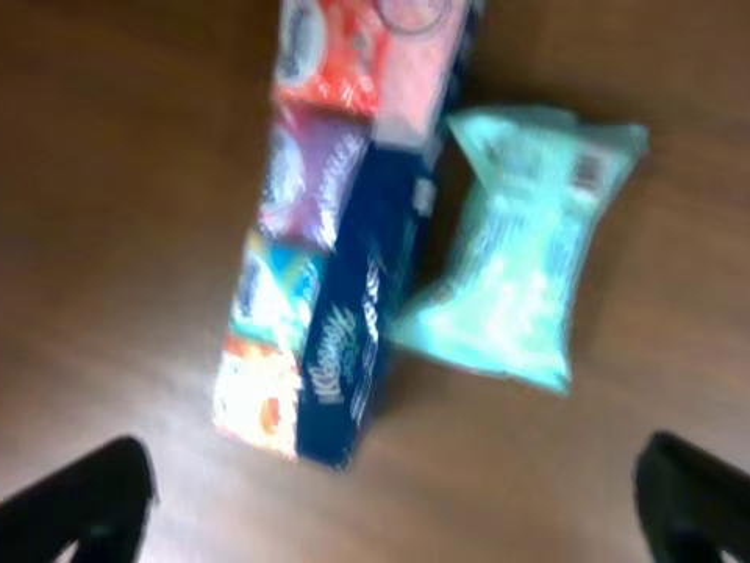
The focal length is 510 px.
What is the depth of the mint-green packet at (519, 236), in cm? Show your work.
Physical size ≈ 12.1 cm
Edges: (482, 372), (554, 110)
Size in pixels = √((554 − 482)² + (372 − 110)²) = 272 px
Depth = focal length × physical size / size in pixels = 510 × 12.1 / 272 = 22.7 cm
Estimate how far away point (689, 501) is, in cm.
8.0
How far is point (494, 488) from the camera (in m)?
0.277
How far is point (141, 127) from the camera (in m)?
0.291
